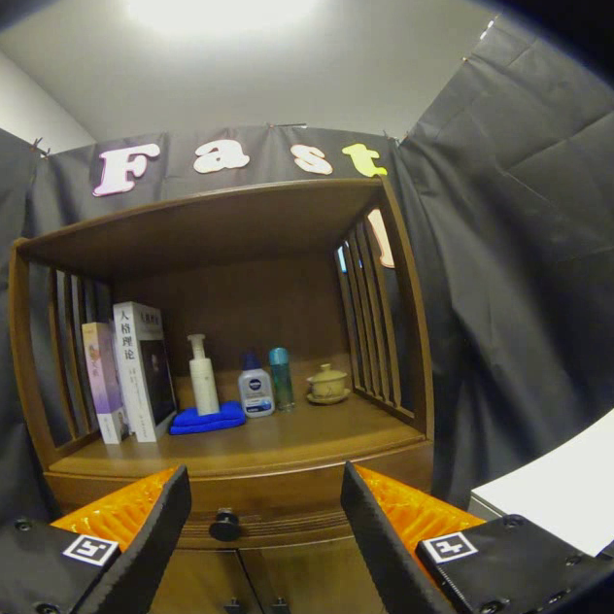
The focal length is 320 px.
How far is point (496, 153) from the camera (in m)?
0.742
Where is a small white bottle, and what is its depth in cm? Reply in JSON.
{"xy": [199, 366], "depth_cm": 59.3}
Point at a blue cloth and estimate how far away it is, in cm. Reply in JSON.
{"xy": [187, 425], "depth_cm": 52.4}
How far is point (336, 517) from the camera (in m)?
0.338
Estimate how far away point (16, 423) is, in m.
0.691
